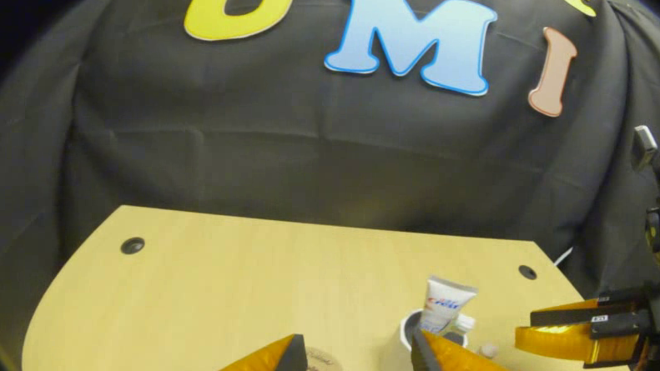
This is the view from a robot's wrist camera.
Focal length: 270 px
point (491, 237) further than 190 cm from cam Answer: No
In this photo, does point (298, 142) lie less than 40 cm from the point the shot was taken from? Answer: No
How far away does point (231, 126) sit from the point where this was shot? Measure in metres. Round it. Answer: 0.70 m
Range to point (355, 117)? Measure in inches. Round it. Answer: 27 in
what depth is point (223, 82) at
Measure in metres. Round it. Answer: 0.66 m
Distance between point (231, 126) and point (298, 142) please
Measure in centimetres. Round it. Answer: 20 cm
